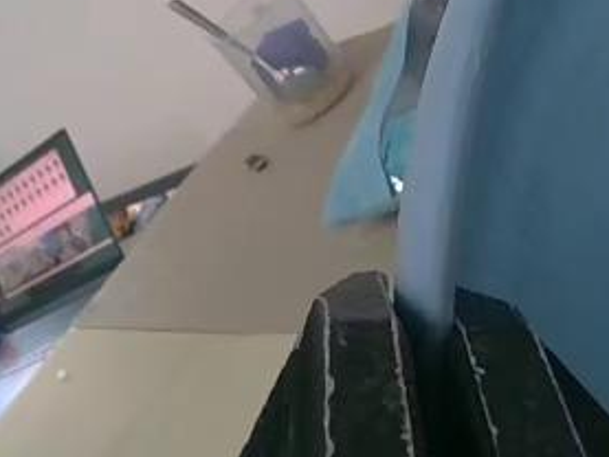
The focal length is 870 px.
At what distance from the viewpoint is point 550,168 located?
11.6 cm

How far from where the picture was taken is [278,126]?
829 millimetres

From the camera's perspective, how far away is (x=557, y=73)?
117 mm

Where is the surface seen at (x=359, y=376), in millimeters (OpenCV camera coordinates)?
(4, 12, 71)

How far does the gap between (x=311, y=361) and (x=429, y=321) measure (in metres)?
0.013

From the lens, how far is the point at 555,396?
70 millimetres

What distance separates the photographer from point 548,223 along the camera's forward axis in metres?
0.115

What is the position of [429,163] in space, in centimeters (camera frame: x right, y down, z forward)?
(1.2, -0.6, 8.4)

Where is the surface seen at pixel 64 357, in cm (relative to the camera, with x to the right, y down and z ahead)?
(-20.5, 11.0, 75.1)

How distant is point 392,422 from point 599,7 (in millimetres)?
80

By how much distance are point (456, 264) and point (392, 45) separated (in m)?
0.587

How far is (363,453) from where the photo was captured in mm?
64

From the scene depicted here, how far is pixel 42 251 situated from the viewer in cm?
131.2

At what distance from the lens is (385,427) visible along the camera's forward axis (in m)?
0.066

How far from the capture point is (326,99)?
2.546 ft
